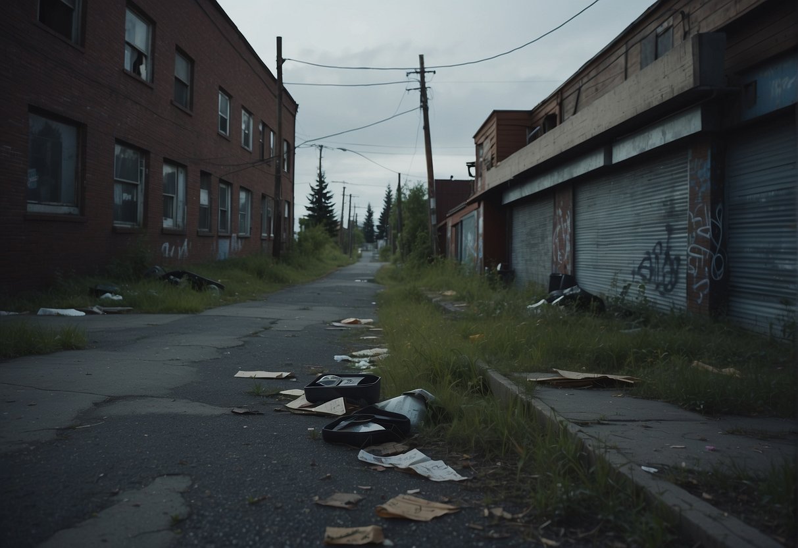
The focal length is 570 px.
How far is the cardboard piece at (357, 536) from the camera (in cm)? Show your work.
Opposite edges: (324, 537), (383, 534)
Physical span ≈ 24.8 cm
Span in the image = √((383 - 324)² + (537 - 534)²) = 59 px
Depth = focal length · physical span / span in the image = 570 · 24.8 / 59 = 239.6 cm
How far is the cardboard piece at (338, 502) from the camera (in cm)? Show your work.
Opposite edges: (315, 497), (362, 499)
Physical span ≈ 22.4 cm
Span in the image = √((362 - 315)² + (499 - 497)²) = 47 px
Depth = focal length · physical span / span in the image = 570 · 22.4 / 47 = 271.7 cm
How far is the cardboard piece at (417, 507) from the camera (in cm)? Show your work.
Opposite edges: (377, 505), (454, 512)
Physical span ≈ 35.7 cm
Span in the image = √((454 - 377)² + (512 - 505)²) = 77 px
Depth = focal length · physical span / span in the image = 570 · 35.7 / 77 = 264.3 cm
